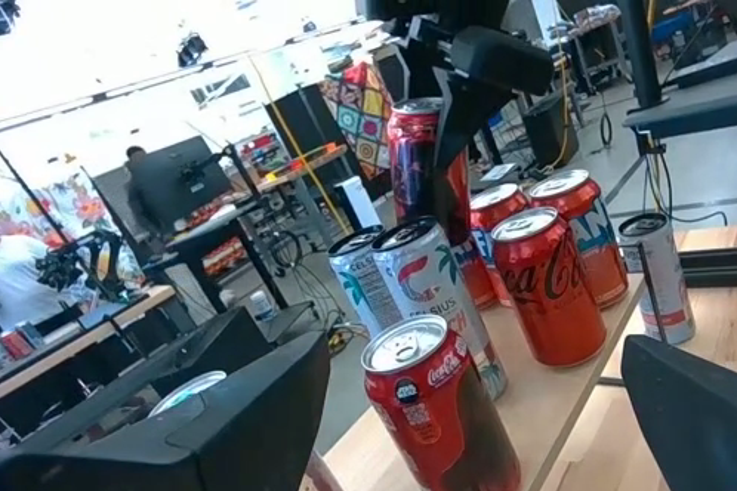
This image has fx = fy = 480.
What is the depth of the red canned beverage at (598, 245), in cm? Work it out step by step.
Physical span ≈ 12.4 cm
Edge pixels: (553, 177), (627, 288)
Apparent span = √((627 - 553)² + (288 - 177)²) = 133 px
Depth = focal length · physical span / apparent span = 480 · 12.4 / 133 = 44.8 cm
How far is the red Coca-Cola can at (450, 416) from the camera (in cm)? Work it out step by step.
Physical span ≈ 5.8 cm
Edge pixels: (396, 443), (488, 398)
Apparent span = √((488 - 396)² + (443 - 398)²) = 102 px
Depth = focal length · physical span / apparent span = 480 · 5.8 / 102 = 27.3 cm
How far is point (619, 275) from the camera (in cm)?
44.1
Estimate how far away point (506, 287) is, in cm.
38.4
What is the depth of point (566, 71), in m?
5.078
